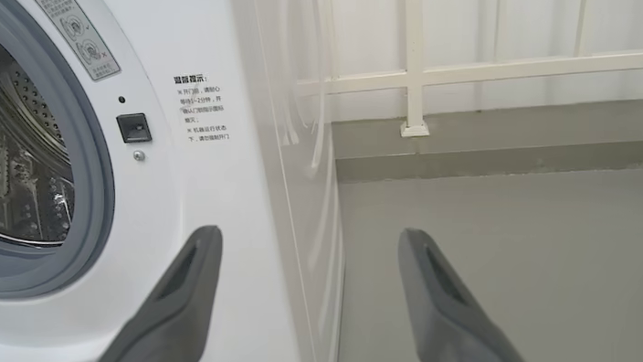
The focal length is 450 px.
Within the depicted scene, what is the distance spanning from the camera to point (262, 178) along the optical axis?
0.314m

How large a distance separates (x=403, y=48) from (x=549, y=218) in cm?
49.3

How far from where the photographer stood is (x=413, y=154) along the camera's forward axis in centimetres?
108.7

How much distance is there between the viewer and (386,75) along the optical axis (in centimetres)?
106.4

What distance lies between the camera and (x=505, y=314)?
726 mm

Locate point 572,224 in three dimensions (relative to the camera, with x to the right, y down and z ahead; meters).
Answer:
(0.483, 0.084, 0.902)

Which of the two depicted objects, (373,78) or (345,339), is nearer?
(345,339)

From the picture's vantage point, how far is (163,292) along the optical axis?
84mm

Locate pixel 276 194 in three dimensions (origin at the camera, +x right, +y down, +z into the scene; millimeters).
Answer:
(-35, 11, 342)

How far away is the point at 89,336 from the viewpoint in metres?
0.443

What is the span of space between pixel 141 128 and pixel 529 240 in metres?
0.778

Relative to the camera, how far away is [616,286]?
29.55 inches

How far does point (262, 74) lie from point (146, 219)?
0.156 metres

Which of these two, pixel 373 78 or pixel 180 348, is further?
pixel 373 78

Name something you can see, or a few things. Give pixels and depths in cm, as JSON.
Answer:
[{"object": "railing", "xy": [533, 63], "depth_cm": 103.7}]

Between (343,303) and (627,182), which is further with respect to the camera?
(627,182)

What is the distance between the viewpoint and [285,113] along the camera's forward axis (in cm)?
37.4

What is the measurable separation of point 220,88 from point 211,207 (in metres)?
0.093
